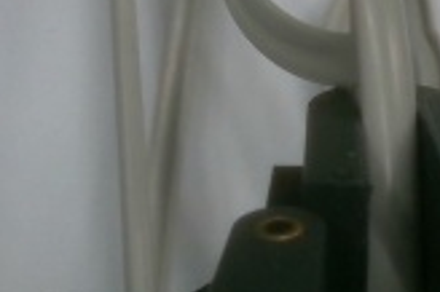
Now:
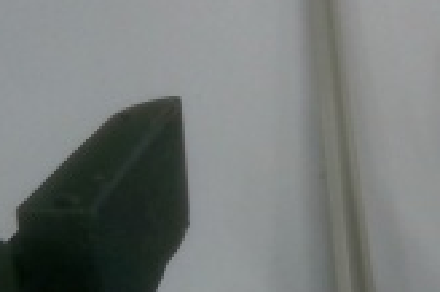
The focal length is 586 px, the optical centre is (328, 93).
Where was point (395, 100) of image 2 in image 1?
[240, 68]
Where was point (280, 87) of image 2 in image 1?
[131, 34]
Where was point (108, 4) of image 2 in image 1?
out of view
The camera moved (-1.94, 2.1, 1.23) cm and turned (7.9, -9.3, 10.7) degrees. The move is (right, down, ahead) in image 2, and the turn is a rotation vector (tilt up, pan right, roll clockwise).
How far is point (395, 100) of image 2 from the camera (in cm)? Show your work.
In image 1: (240, 68)
Lens distortion: small
Corrected for the turn = (240, 68) rotated by (-7.9, 9.3, -10.7) degrees = (340, 156)
Disparity in y = 156 - 100 = 56 px
Pixels from centre = 156 - 93 = 63 px
Depth = (focal length * move down - pixels from centre * move ahead) / disparity = (586 * 2.1 - 63 * 1.23) / 56 = (1230.6 - 77.49) / 56 = 1153.11 / 56 = 20.6 cm
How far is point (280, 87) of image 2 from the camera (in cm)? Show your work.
In image 1: (131, 34)
Lens distortion: small
Corrected for the turn = (131, 34) rotated by (-7.9, 9.3, -10.7) degrees = (232, 143)
Disparity in y = 143 - 87 = 56 px
Pixels from centre = 143 - 93 = 50 px
Depth = (focal length * move down - pixels from centre * move ahead) / disparity = (586 * 2.1 - 50 * 1.23) / 56 = (1230.6 - 61.5) / 56 = 1169.1 / 56 = 20.9 cm
